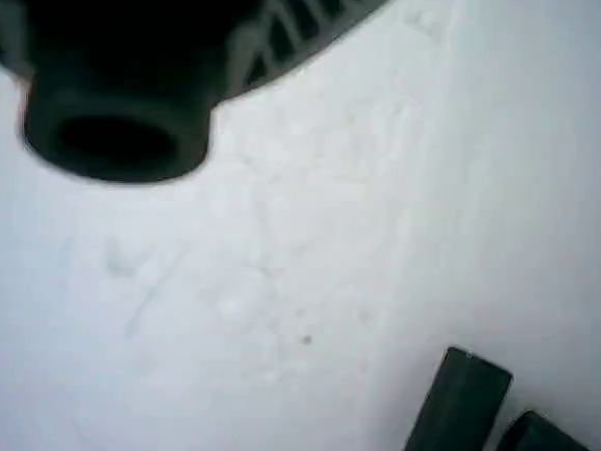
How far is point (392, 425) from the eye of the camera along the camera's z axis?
0.965 ft

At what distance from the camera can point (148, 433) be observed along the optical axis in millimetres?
276

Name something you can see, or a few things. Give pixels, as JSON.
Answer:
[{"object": "dark sleeve", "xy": [115, 140]}]

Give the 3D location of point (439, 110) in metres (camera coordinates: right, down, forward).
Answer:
(0.086, -0.071, 0.296)

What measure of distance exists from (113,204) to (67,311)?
0.217 ft

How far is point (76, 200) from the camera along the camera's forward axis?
27.2 centimetres

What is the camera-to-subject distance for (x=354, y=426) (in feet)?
0.96

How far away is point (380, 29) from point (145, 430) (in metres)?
0.28

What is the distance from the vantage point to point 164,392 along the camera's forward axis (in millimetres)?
277

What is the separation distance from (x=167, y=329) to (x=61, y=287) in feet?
0.21

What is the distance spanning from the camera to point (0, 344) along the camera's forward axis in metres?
0.27

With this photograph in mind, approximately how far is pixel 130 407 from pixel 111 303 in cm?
6.1

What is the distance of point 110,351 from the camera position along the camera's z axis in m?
0.27

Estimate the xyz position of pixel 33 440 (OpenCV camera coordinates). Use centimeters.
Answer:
(-15.0, 12.1, 26.7)

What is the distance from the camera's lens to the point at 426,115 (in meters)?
0.30
